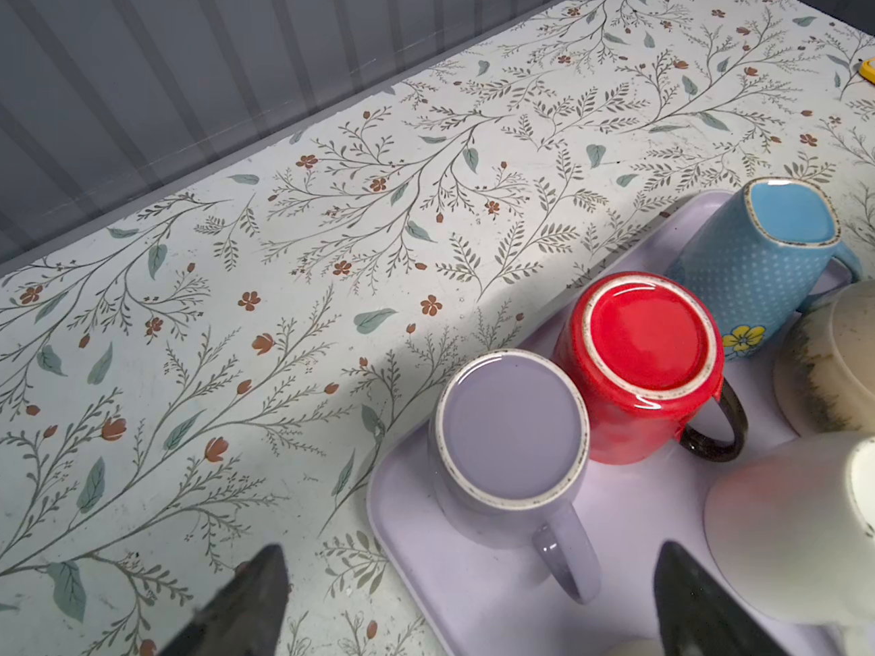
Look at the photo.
To tap the handle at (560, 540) on the edge farthest from the gripper, which edge should the gripper aim for, right or left as seen by the camera? Answer: right
Which gripper side, right or left, should face away from the handle for a sideways push, as the camera sees it? Answer: left
